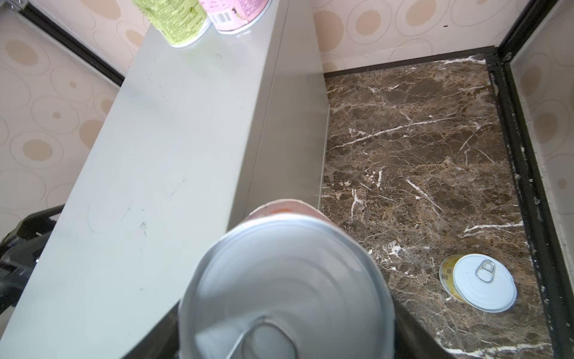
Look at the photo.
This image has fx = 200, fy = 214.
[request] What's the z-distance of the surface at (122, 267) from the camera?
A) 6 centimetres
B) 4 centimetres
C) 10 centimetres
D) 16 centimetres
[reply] D
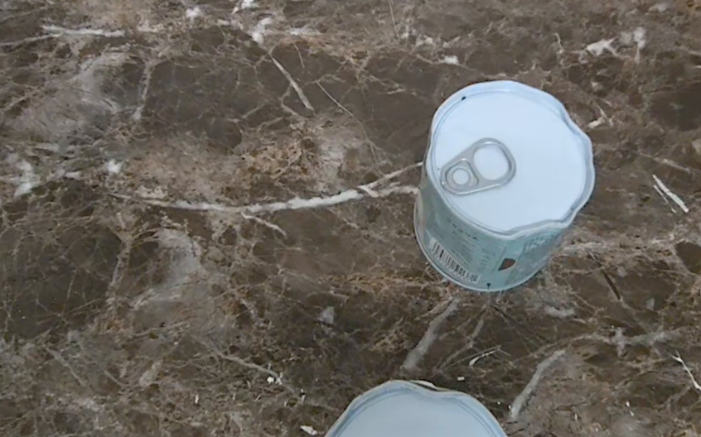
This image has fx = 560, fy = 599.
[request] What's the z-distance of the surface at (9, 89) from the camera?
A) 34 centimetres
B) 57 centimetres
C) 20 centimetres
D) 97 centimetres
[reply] A
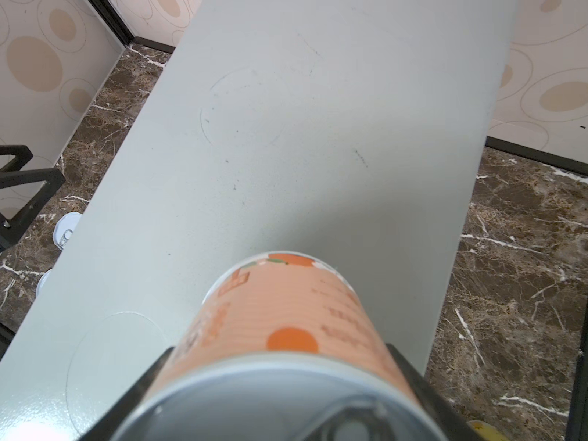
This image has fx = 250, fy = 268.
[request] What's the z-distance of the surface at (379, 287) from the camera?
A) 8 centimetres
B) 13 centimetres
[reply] B
